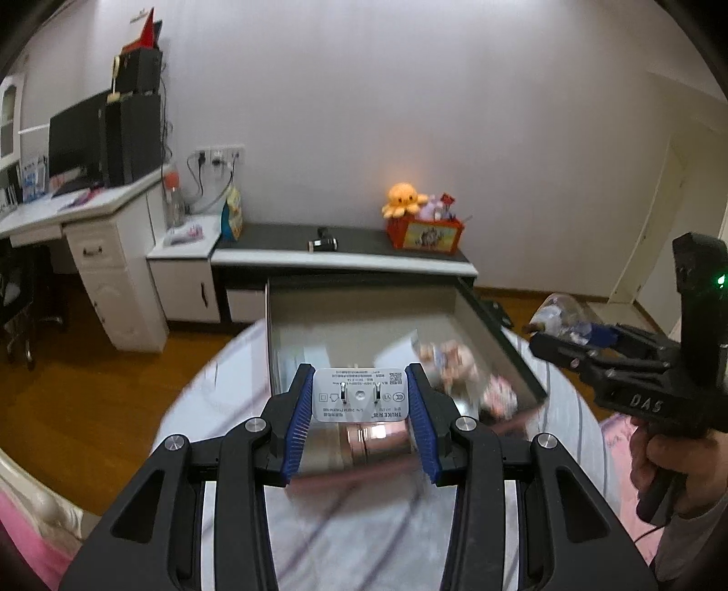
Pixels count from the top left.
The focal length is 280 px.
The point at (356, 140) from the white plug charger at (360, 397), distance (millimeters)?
~1287 mm
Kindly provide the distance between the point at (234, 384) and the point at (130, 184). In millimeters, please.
~1038 mm
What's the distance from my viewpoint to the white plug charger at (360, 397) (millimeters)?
~99 mm
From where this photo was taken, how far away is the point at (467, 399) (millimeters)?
~298 mm
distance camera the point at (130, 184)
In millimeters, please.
~756 mm
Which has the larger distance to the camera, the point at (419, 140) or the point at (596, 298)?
the point at (596, 298)
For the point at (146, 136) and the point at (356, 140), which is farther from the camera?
the point at (356, 140)
